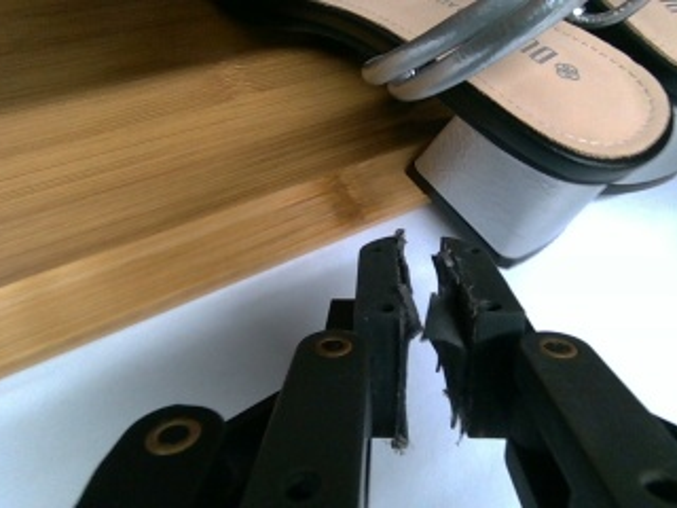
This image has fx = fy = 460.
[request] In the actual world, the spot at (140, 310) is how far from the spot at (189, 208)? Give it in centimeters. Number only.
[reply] 3.6
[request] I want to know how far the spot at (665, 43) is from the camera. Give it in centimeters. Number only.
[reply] 12.9
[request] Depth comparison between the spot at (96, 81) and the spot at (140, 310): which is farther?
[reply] spot at (96, 81)
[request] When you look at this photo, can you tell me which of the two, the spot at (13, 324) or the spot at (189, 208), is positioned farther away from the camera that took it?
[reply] spot at (189, 208)
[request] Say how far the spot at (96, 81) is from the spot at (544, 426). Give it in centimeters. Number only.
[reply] 17.4
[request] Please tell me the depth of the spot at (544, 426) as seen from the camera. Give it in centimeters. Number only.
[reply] 6.1
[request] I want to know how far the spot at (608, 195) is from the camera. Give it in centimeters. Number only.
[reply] 18.3
